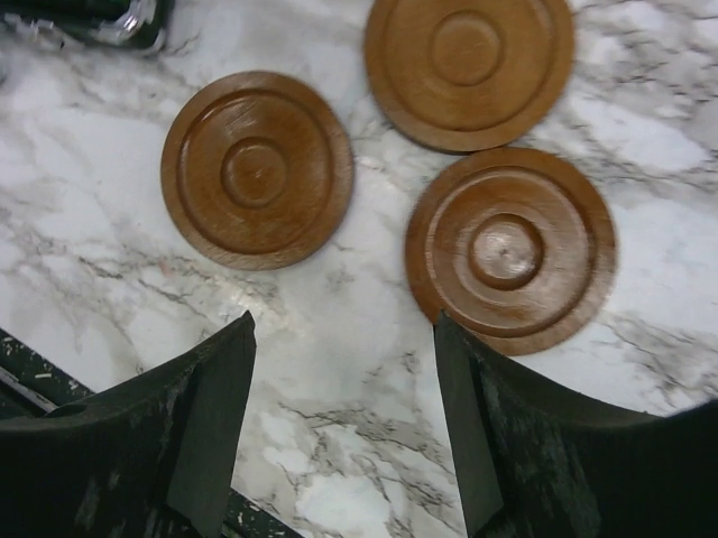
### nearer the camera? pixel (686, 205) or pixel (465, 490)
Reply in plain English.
pixel (465, 490)

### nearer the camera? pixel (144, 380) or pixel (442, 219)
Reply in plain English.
pixel (144, 380)

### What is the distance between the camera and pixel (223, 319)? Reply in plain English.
It's 259 mm away.

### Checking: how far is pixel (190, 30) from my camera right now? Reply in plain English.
The depth is 255 mm.

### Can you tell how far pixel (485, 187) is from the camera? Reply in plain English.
Roughly 231 mm.

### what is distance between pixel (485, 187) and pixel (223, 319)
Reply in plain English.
Straight line: 165 mm.

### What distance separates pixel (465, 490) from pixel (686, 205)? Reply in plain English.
About 208 mm, straight-line.

